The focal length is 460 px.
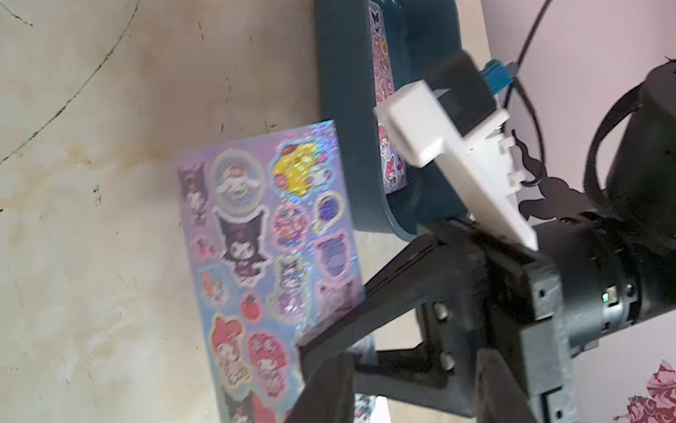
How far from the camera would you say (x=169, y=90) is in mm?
277

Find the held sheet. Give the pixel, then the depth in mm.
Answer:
[262,239], 200 mm

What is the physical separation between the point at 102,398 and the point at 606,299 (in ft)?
0.794

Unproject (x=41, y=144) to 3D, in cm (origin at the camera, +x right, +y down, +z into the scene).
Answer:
(-13.5, -3.1, 23.3)

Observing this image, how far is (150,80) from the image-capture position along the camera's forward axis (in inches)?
10.62

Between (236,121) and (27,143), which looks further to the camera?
(236,121)

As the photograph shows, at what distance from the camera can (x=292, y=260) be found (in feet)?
0.673

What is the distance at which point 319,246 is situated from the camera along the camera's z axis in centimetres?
21.1

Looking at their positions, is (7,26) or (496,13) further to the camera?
(496,13)

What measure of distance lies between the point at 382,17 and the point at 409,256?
11.50 inches

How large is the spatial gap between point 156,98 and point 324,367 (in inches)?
8.78

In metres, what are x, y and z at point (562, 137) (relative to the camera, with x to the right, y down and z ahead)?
(0.374, -0.113, 0.707)

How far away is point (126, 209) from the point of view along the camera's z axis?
0.859ft

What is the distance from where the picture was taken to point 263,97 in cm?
33.0

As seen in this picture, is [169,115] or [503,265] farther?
[169,115]

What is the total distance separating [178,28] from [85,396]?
0.607 feet

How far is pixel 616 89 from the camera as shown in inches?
25.01

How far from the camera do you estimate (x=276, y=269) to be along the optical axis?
0.203m
